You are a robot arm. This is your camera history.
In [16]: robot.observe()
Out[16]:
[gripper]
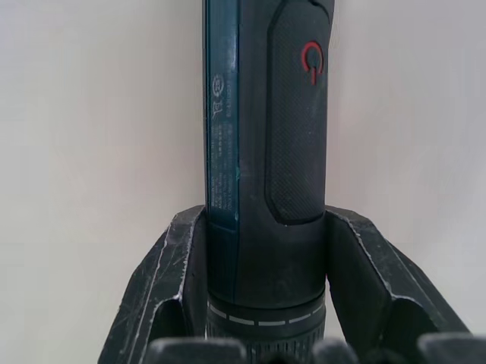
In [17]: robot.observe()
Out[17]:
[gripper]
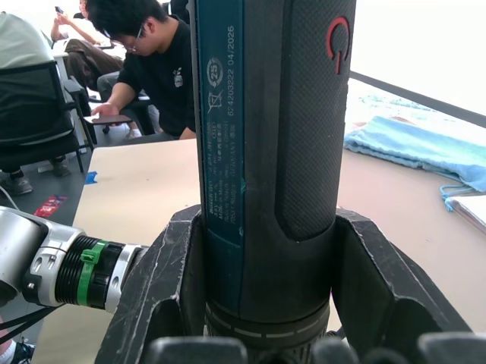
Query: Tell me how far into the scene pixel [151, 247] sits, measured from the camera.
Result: Approx. 0.068 m
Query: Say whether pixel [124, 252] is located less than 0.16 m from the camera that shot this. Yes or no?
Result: No
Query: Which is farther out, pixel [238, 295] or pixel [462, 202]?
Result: Pixel [462, 202]
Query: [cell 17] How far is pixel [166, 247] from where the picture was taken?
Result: Approx. 0.067 m
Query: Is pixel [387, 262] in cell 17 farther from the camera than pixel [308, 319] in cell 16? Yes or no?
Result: No
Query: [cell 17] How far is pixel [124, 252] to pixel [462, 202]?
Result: Approx. 0.486 m
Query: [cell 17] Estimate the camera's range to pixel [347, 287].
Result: Approx. 0.074 m
